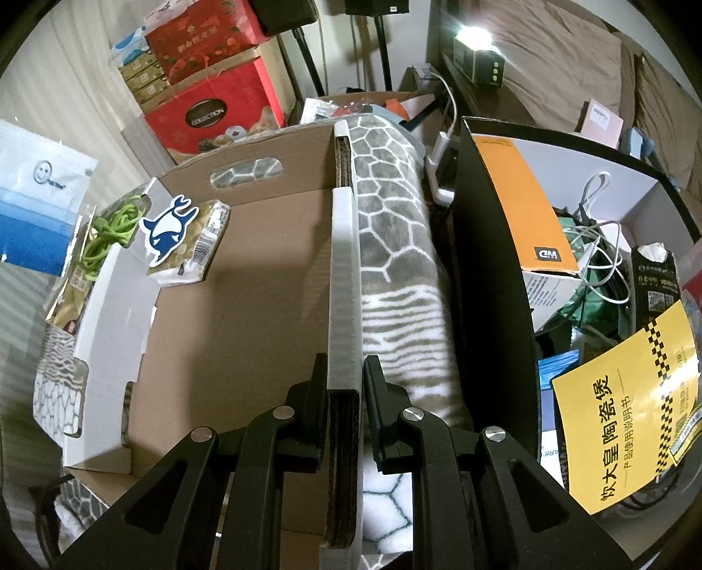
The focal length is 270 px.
[request] Work out whether the point at (153, 480) or the point at (246, 422) is the more distant one.
(1) the point at (153, 480)
(2) the point at (246, 422)
[reply] (2)
[request] Distance from camera to the point at (437, 394) minus distance to the point at (199, 488): what is it?
(1) 8.1 cm
(2) 13.9 cm
[reply] (1)
[request] i need the depth for the point at (174, 200)
(1) 18.6 cm
(2) 32.1 cm
[reply] (1)
[request] Is the point at (430, 268) more distant from the camera than 20 cm?
(1) Yes
(2) No
[reply] (2)
[request] Camera distance of the point at (482, 186)?
(1) 6.6 cm
(2) 64.1 cm
(3) 30.1 cm
(4) 14.1 cm
[reply] (4)
